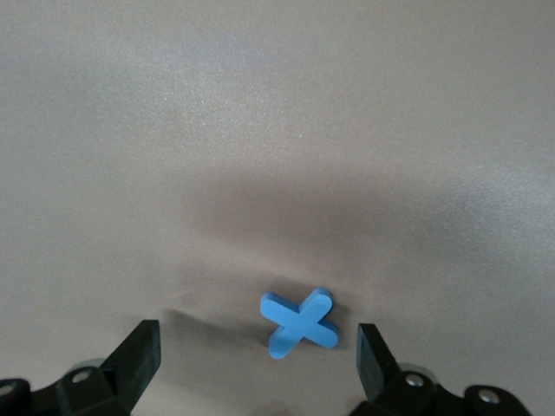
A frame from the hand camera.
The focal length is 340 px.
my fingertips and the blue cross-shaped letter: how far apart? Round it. 0.03 metres
